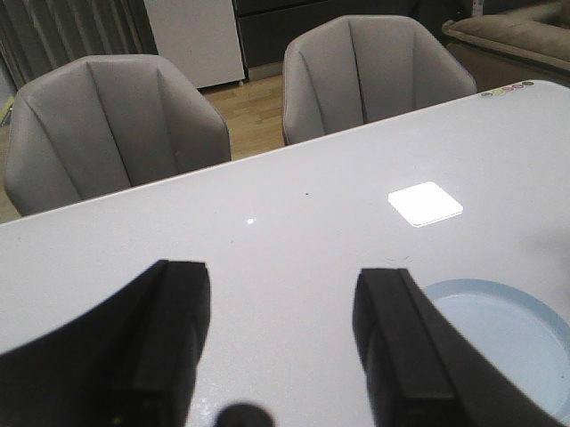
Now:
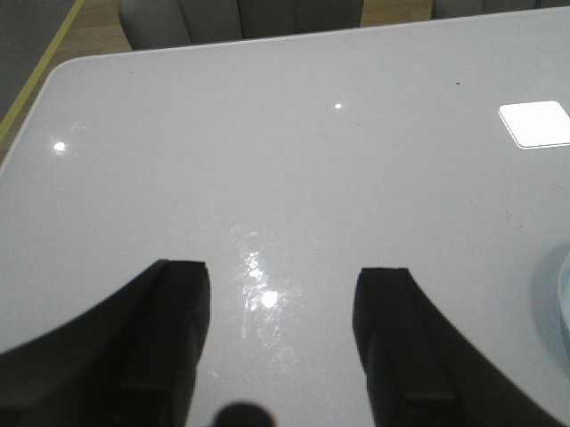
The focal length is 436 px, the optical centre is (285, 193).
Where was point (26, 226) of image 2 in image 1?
out of view
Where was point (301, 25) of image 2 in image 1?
[182, 167]
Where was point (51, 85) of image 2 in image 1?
out of view
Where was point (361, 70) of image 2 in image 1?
[230, 198]
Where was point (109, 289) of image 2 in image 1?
out of view
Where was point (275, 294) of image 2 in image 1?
hidden
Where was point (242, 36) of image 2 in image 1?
[131, 184]
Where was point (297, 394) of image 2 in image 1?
out of view
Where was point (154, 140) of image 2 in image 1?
[45, 298]
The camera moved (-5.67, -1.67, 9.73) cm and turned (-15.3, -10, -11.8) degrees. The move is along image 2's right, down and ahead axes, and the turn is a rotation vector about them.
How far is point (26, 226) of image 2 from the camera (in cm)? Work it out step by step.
In image 1: out of view, so can't triangulate
Depth by eye ~ 50.3 cm
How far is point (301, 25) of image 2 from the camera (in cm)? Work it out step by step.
In image 1: (182, 167)
Lens distortion: small
Without the rotation = (182, 167) rotated by (15.3, 10, 11.8) degrees = (276, 34)
Disparity in x = 276 - 301 = -25 px
Pixels from centre = 276 - 285 = -9 px
Depth = (focal length * move right - pixels from centre * move ahead) / disparity = (436 * (-5.67) - (-9) * 9.73) / (-25) = (-2472.12 - (-87.57)) / (-25) = -2384.55 / (-25) = 95.4 cm
